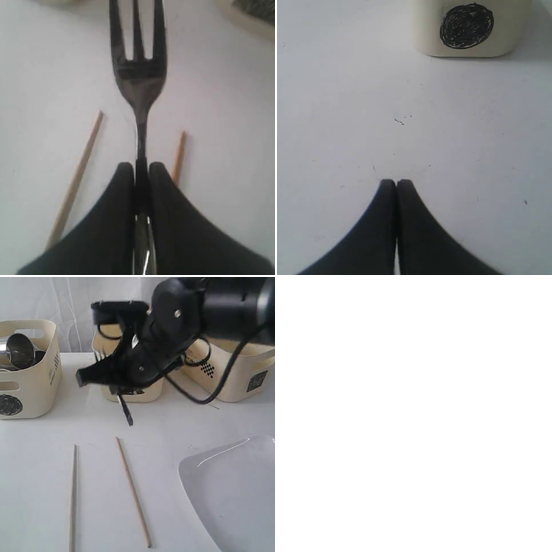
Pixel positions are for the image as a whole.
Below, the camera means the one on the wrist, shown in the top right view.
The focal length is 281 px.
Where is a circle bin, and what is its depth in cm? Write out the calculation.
Pixel: (468, 25)
Edges: (413, 28), (522, 28)
Size in the image = 522 - 413 = 109 px
Real size ≈ 14.3 cm
Depth = focal length * real size / size in the image = 281 * 14.3 / 109 = 36.9 cm
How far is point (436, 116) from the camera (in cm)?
32.6
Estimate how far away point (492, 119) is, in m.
0.32
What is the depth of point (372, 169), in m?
0.27
